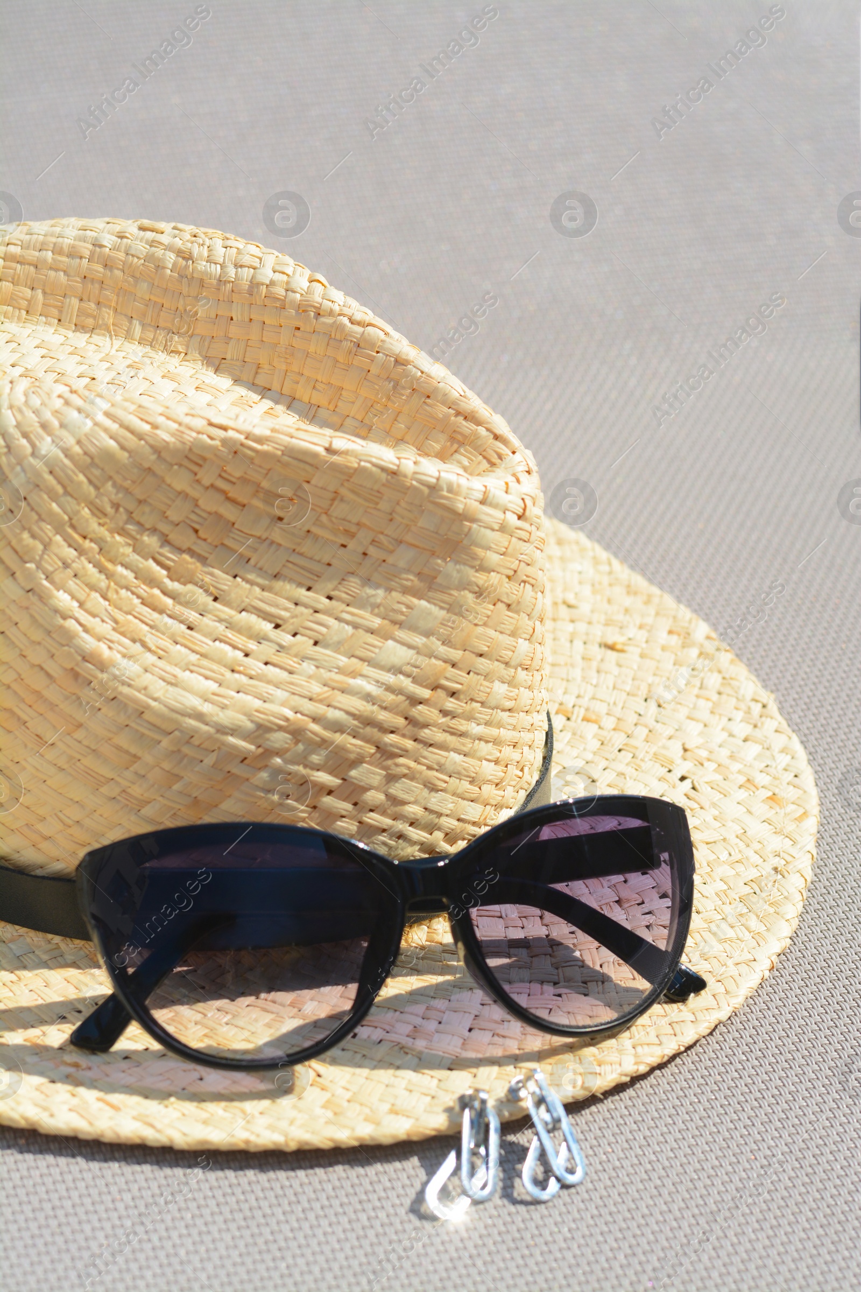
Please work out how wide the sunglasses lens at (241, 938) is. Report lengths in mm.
For the sunglasses lens at (241, 938), the width is 59 mm.
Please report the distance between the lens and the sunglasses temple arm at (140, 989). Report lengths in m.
The sunglasses temple arm at (140, 989) is at a depth of 0.378 m.
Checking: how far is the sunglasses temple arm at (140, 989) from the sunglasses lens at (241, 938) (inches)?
A string stretched from the sunglasses temple arm at (140, 989) to the sunglasses lens at (241, 938) would measure 1.0 in.
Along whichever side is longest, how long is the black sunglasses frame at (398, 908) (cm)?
In real life, the black sunglasses frame at (398, 908) is about 13.2 cm long.
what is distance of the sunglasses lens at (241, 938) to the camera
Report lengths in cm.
Measured from the camera, the sunglasses lens at (241, 938) is 38.7 cm away.
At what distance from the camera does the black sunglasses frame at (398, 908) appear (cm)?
The camera is separated from the black sunglasses frame at (398, 908) by 38.5 cm.
